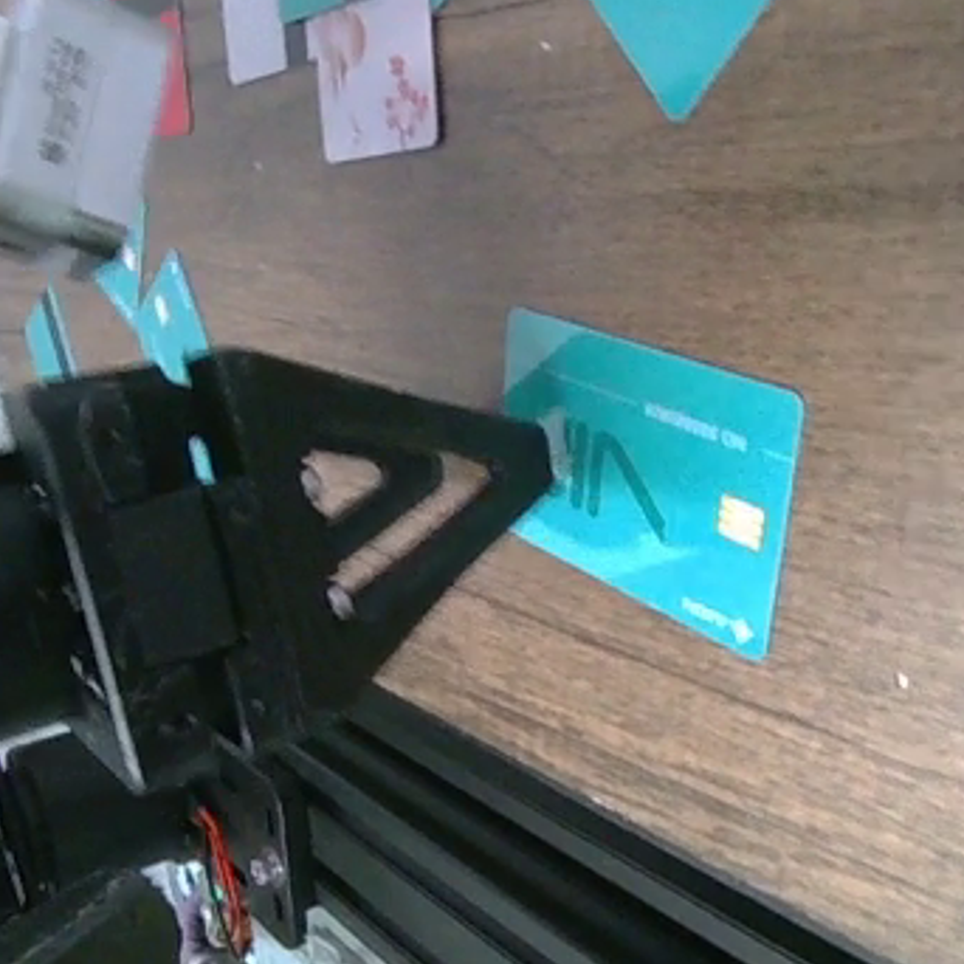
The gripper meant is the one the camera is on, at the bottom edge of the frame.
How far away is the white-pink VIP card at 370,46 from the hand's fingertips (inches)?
9.6 inches, roughly.
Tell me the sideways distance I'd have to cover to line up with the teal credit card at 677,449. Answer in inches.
Maybe 0.4 inches right.
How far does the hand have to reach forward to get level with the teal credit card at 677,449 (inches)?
Close to 5.4 inches.
